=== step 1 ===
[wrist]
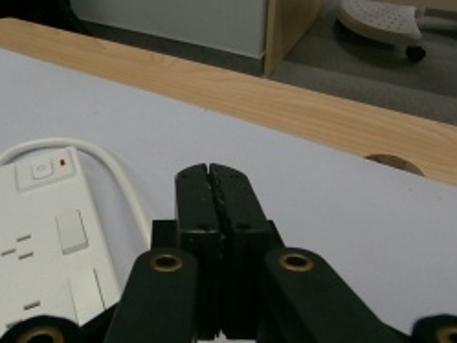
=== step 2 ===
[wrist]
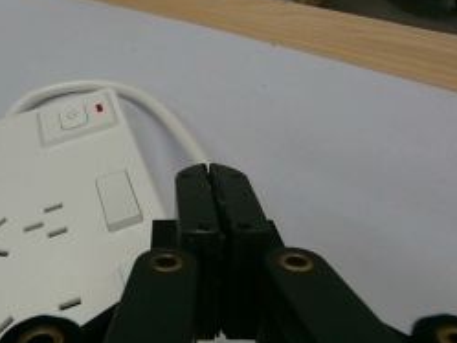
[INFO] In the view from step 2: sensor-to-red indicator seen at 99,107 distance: 0.194 meters
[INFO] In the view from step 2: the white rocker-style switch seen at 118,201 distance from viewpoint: 0.158 meters
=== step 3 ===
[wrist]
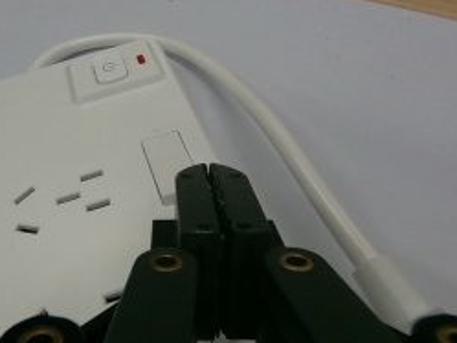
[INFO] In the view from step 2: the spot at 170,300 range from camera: 0.062 meters
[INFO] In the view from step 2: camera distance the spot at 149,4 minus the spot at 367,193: 0.168 meters
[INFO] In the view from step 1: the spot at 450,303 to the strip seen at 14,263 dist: 0.226 meters
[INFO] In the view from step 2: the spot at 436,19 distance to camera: 1.405 meters
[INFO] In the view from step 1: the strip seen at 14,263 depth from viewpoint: 0.198 meters
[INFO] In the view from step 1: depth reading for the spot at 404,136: 0.347 meters
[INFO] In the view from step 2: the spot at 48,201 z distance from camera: 0.158 meters
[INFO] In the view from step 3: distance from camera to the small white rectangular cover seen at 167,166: 0.130 meters
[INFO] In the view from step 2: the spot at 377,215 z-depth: 0.184 meters
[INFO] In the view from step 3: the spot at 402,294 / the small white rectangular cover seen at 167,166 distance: 0.075 meters
